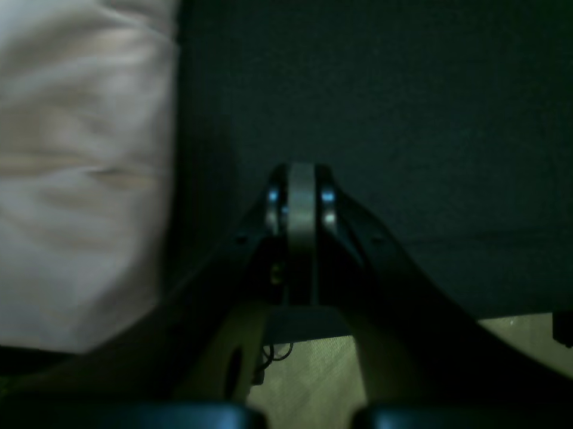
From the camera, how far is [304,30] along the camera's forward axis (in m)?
0.185

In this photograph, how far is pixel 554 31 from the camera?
0.186 metres

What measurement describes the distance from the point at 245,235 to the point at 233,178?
0.383 feet

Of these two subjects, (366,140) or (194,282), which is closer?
(194,282)

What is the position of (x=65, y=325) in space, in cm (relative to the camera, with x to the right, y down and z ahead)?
(-12.8, 6.4, 19.7)

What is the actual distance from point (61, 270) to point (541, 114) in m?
0.300

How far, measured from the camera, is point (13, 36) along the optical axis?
17.7cm

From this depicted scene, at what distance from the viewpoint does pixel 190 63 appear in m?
0.186

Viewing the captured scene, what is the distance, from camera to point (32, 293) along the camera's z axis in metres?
0.195

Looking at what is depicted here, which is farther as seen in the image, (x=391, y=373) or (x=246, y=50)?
(x=246, y=50)

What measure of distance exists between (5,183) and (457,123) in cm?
26.6

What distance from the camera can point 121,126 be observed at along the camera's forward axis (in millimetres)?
176

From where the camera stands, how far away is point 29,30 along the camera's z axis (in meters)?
0.177

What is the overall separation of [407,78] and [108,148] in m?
0.173

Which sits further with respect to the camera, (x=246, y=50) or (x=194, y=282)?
(x=246, y=50)

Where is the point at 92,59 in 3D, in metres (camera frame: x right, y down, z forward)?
(-0.101, -0.081, 0.177)

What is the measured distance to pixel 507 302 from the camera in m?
0.203

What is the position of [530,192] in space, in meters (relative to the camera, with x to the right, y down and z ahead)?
(0.154, -0.014, 0.195)

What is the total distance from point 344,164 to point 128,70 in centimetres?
12.7

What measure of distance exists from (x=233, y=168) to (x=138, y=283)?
0.287 feet

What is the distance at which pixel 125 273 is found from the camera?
0.196m
